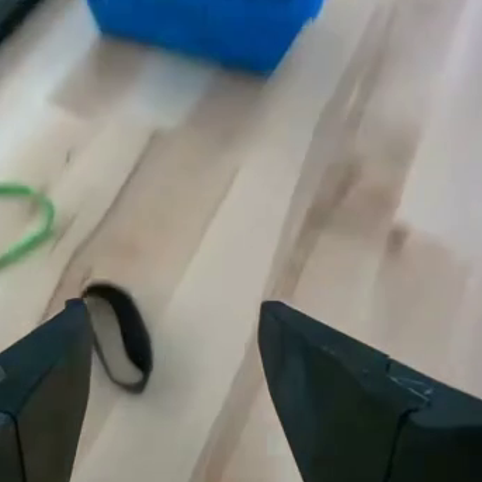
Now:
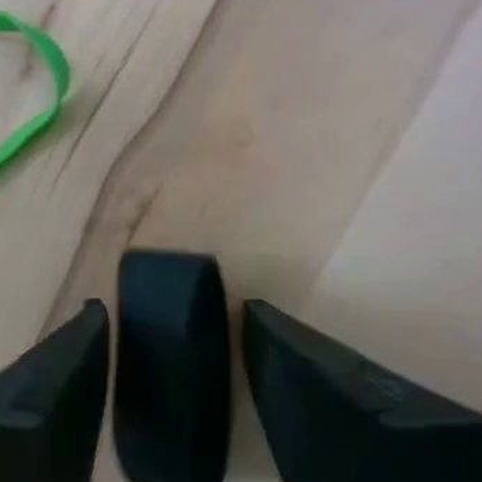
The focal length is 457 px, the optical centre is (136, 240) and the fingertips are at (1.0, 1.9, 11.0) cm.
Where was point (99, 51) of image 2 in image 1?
[69, 204]
